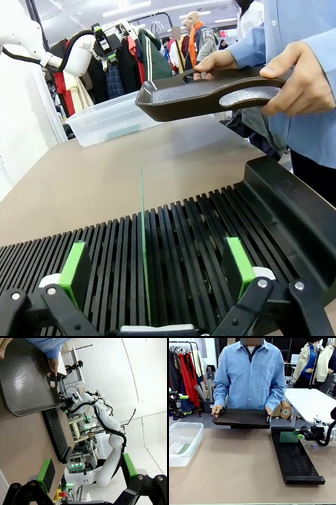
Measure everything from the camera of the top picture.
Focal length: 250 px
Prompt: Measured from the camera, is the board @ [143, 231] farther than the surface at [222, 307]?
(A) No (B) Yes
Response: B

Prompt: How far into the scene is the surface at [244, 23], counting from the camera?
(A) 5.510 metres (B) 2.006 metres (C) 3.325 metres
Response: B

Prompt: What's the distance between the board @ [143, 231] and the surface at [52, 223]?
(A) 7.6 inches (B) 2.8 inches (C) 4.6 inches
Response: A

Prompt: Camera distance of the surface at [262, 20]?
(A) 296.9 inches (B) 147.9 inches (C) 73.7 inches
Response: C

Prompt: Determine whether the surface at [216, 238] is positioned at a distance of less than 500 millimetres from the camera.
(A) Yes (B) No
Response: A

